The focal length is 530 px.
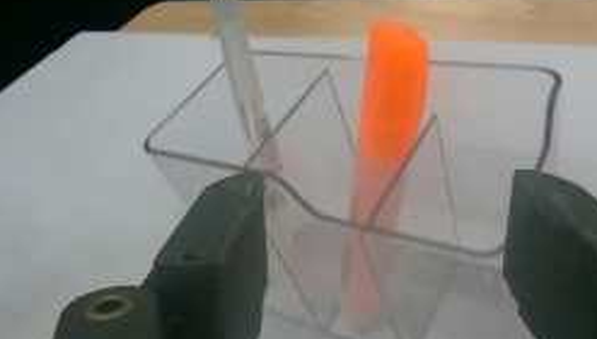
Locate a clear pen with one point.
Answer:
[235, 39]

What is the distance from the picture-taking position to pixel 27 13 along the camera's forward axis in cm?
121.6

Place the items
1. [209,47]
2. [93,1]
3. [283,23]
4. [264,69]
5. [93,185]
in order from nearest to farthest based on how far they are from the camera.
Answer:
[264,69]
[93,185]
[209,47]
[283,23]
[93,1]

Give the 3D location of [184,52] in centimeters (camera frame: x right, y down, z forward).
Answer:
(-10.0, -10.4, 49.5)

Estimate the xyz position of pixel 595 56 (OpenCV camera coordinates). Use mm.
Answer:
(182, -69, 311)

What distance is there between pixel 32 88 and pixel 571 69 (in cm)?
48.0

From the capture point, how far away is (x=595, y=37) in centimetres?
35.4

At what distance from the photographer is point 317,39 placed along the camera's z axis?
0.437 metres

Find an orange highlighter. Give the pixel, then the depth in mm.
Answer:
(390, 107), 166 mm

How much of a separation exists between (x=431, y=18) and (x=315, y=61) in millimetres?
280

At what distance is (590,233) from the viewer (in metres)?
0.074

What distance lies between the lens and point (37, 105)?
508mm

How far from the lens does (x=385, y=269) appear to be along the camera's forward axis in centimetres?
15.9

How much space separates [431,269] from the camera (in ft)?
0.474

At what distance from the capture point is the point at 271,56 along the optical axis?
210mm

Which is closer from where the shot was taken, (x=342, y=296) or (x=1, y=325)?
(x=342, y=296)

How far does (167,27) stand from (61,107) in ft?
0.544

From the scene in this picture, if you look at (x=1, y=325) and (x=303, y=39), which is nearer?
(x=1, y=325)

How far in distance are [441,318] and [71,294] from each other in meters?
0.220
